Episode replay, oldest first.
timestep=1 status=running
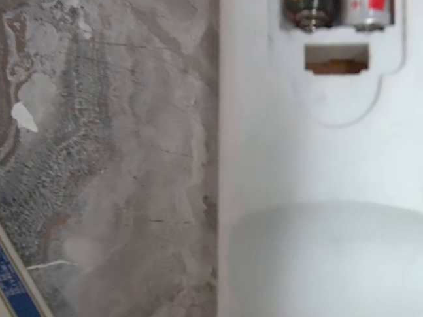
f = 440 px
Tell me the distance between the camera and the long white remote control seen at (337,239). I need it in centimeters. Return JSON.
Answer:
{"estimate_cm": 8}
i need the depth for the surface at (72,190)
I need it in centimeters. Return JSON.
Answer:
{"estimate_cm": 17}
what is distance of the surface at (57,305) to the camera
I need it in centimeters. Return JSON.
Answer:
{"estimate_cm": 18}
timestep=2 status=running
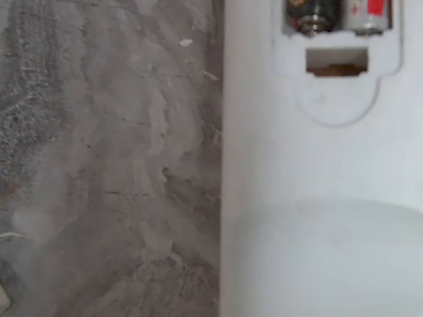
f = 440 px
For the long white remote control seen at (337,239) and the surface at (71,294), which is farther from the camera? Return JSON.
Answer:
{"estimate": "surface at (71,294)"}
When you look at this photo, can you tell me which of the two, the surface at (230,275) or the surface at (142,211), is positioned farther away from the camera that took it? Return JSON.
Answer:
{"estimate": "surface at (142,211)"}
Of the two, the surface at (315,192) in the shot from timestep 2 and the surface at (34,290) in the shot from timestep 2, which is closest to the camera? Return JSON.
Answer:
{"estimate": "surface at (315,192) in the shot from timestep 2"}
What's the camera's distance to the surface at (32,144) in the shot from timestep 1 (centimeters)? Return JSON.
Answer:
{"estimate_cm": 18}
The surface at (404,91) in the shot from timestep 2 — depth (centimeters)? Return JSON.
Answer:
{"estimate_cm": 8}
